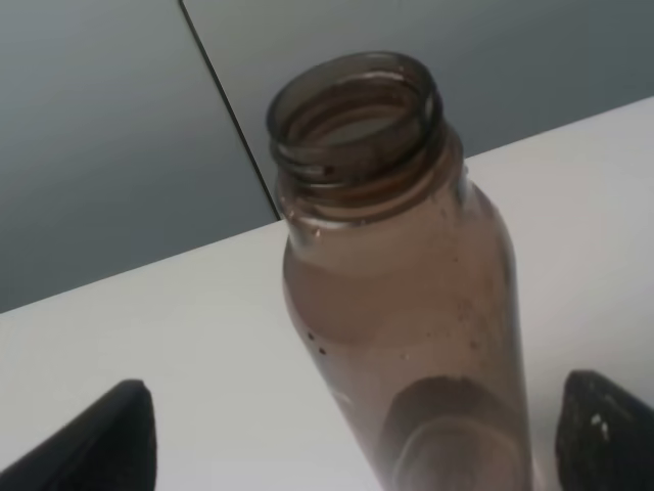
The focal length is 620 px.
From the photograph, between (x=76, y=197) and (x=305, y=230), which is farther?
(x=76, y=197)

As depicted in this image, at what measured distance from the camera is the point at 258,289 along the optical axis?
391mm

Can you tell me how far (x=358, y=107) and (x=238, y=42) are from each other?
387 millimetres

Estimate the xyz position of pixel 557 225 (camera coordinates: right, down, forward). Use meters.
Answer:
(0.135, -0.010, 0.364)

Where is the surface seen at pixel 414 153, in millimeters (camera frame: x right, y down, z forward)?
(18, -18, 127)

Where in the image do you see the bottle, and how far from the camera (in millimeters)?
(409,308), 145 millimeters

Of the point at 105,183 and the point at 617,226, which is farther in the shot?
the point at 105,183

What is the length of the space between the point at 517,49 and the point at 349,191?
46.4cm

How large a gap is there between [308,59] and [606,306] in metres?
0.32

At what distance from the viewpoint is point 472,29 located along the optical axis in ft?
1.70

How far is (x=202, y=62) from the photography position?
20.09 inches

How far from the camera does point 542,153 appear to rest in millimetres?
413

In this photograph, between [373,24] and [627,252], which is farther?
[373,24]

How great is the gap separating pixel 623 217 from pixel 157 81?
14.39 inches

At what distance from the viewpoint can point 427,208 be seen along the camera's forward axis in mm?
136

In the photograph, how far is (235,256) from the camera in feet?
1.38

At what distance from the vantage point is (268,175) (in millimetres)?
587

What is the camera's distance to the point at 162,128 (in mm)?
542
